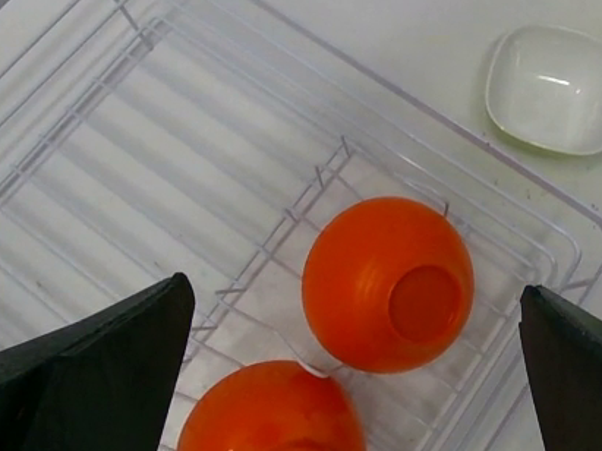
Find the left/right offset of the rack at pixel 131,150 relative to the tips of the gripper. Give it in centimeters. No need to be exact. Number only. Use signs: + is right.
-19
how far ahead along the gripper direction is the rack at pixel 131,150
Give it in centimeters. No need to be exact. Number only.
25
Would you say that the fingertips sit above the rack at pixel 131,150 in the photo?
no
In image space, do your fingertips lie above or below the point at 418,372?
above
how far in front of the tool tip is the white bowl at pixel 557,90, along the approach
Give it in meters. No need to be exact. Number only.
0.30
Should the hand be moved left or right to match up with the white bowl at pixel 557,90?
right
